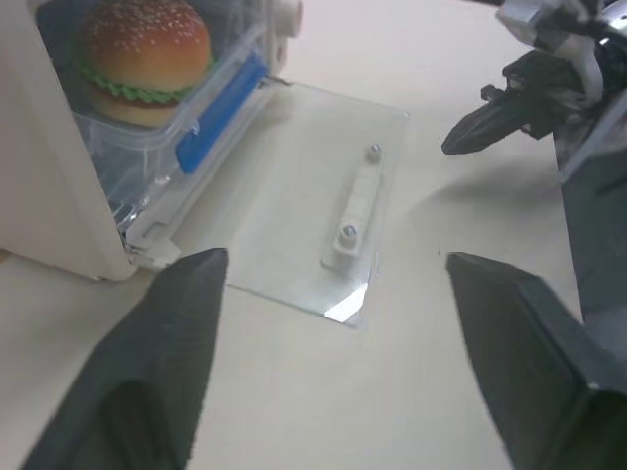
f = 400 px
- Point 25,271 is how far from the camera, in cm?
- 25.9 centimeters
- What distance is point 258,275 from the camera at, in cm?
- 27.1 centimeters
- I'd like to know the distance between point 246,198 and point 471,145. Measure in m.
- 0.183 meters
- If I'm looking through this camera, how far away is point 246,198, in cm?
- 31.7 centimeters
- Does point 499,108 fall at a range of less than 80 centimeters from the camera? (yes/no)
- yes
